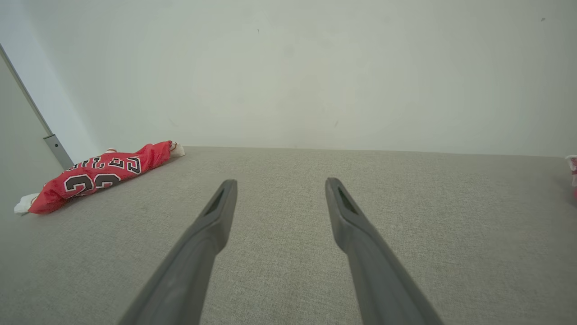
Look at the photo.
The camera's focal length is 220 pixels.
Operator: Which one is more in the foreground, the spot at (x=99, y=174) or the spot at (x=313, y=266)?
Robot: The spot at (x=313, y=266)
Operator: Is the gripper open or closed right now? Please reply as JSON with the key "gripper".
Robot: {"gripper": "open"}
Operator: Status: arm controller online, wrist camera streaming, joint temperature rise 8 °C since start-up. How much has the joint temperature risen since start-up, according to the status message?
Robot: The joint temperature has risen by 8 °C since start-up.
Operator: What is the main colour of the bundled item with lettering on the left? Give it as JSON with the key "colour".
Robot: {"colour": "red"}
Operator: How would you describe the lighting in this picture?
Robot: The lighting is soft and fairly even, with a slightly dim, cool-greenish cast.
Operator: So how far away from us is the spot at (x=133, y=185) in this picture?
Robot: Approx. 40.1 cm
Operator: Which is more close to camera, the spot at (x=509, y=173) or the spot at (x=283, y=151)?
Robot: The spot at (x=509, y=173)
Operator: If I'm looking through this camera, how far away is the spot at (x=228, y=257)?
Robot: Approx. 22.9 cm
